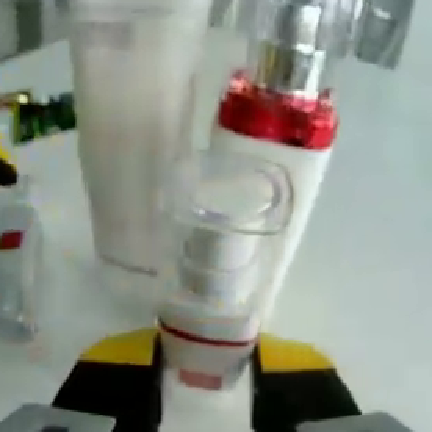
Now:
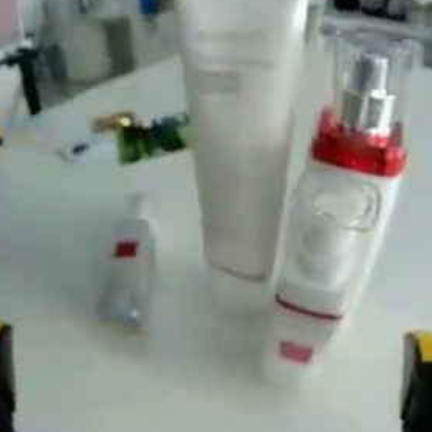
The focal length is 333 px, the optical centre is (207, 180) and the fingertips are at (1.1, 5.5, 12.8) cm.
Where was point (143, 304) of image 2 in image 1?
[30, 304]
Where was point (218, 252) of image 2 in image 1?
[107, 241]
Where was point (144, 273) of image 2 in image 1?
[30, 267]
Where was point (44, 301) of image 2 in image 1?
out of view
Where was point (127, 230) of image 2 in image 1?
[12, 218]
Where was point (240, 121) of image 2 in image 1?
[131, 81]
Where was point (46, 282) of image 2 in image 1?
out of view
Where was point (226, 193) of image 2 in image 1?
[113, 170]
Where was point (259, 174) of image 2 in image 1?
[151, 147]
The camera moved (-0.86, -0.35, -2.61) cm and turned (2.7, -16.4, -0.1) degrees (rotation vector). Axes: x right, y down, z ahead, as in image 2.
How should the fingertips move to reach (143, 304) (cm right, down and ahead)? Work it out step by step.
Match in image 1: (30, 304)
Lens distortion: too large to triangulate
Depth ≈ 18.8 cm
Right of the camera ≈ -3.8 cm
Down from the camera ≈ 7.5 cm
Offset = (right, down, depth) − fingertips = (-3.8, 7.5, 18.8) − (1.1, 5.5, 12.8) = (-4.9, 2.0, 6.0) cm
Between the fingers? no
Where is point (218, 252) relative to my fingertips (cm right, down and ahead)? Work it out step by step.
Match in image 1: (107, 241)
Lens distortion: too large to triangulate
Depth ≈ 18.4 cm
Right of the camera = (x − centre x) × depth / focal length = (218 − 207) × 18.4 / 333 = 0.6 cm
Down from the camera = (y − centre y) × depth / focal length = (252 − 180) × 18.4 / 333 = 4.0 cm
Offset = (right, down, depth) − fingertips = (0.6, 4.0, 18.4) − (1.1, 5.5, 12.8) = (-0.5, -1.5, 5.6) cm
Between the fingers? no
